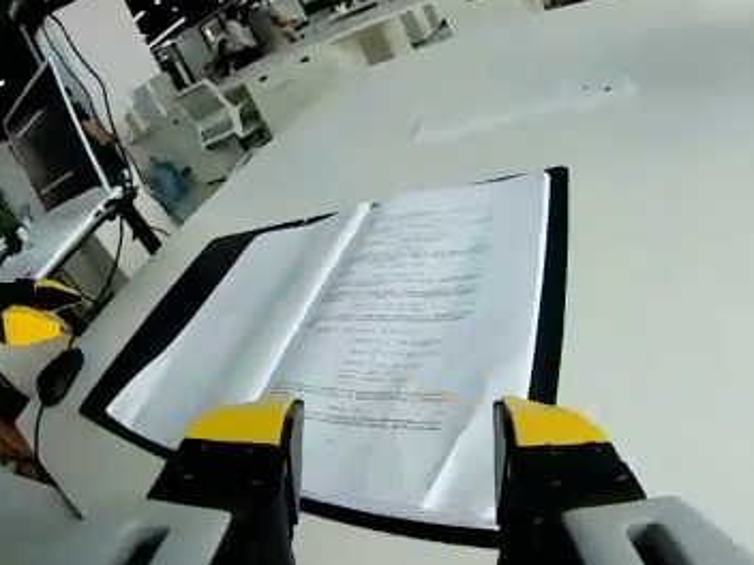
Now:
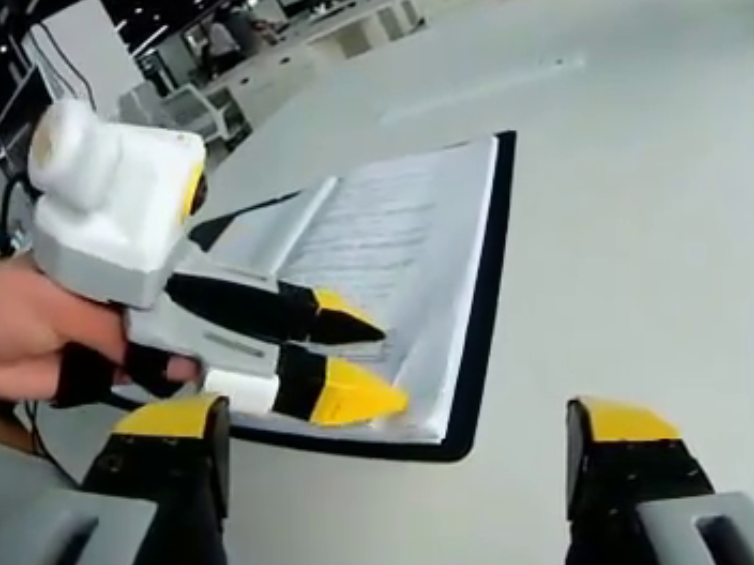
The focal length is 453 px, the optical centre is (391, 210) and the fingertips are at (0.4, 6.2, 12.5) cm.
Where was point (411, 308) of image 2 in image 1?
[465, 370]
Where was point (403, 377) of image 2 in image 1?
[460, 451]
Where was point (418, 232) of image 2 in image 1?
[468, 280]
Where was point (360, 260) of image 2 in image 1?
[405, 309]
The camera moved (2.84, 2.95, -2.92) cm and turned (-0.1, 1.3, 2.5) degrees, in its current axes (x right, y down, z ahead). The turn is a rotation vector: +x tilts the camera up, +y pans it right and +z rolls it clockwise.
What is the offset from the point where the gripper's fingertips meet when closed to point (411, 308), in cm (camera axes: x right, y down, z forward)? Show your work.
Match in image 1: (465, 370)
Lens distortion: too large to triangulate
Estimated depth ≈ 27.4 cm
Right of the camera ≈ 1.2 cm
Down from the camera ≈ 6.1 cm
Offset = (right, down, depth) - fingertips = (1.2, 6.1, 27.4) - (0.4, 6.2, 12.5) = (0.8, -0.1, 14.9) cm
Is that point where the fingertips would close? no
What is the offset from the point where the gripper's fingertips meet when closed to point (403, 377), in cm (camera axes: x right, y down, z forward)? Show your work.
Match in image 1: (460, 451)
Lens distortion: too large to triangulate
Estimated depth ≈ 23.0 cm
Right of the camera ≈ 0.7 cm
Down from the camera ≈ 8.9 cm
Offset = (right, down, depth) - fingertips = (0.7, 8.9, 23.0) - (0.4, 6.2, 12.5) = (0.3, 2.7, 10.5) cm
Is that point where the fingertips would close? no
